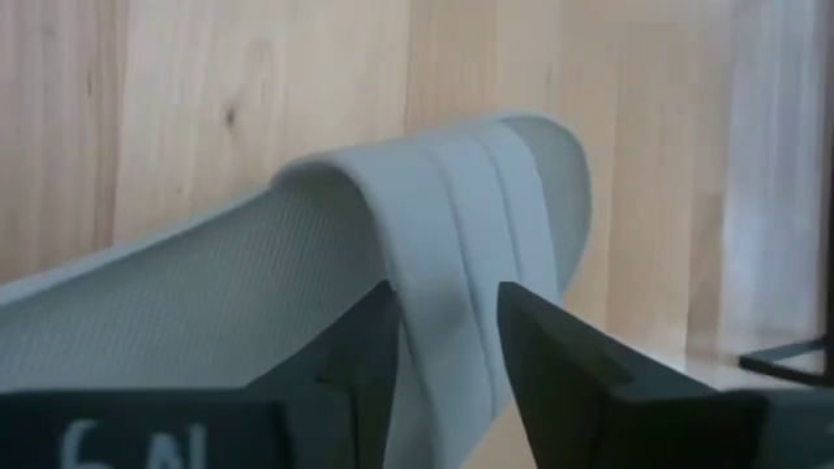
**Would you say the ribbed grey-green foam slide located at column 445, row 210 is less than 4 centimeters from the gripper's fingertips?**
yes

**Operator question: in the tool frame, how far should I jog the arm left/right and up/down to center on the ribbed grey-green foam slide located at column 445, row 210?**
0.2 centimeters to the left; 2.1 centimeters up

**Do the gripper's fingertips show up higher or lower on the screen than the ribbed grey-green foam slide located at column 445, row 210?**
lower

